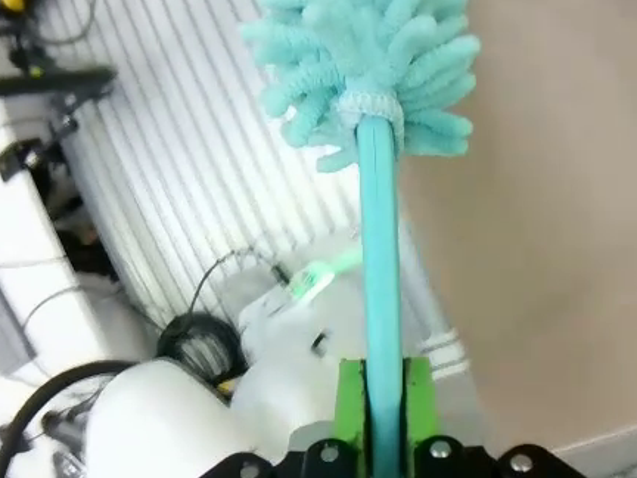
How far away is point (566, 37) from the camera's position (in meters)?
0.399

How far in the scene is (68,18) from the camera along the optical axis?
0.715 metres

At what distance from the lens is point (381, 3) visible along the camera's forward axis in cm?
13.6

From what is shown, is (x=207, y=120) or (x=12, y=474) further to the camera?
(x=12, y=474)

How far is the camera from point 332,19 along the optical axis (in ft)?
0.433

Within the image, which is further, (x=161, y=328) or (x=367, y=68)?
(x=161, y=328)

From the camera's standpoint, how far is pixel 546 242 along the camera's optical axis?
45.9 cm

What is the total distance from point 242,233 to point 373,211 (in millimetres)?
602

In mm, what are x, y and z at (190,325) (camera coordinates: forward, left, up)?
(792, 196, -131)

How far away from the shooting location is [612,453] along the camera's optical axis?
4.464 feet

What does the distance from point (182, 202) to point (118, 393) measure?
405mm

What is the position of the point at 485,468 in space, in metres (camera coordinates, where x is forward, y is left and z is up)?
(0.103, -0.035, -0.049)

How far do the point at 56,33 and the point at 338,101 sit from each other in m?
0.778

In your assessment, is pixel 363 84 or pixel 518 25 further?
pixel 518 25

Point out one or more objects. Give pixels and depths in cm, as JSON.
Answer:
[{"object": "duster handle", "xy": [381, 312], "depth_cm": 13.3}]

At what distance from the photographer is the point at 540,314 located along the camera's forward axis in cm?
48.0

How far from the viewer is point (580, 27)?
0.392 m

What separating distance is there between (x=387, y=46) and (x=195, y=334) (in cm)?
71.5
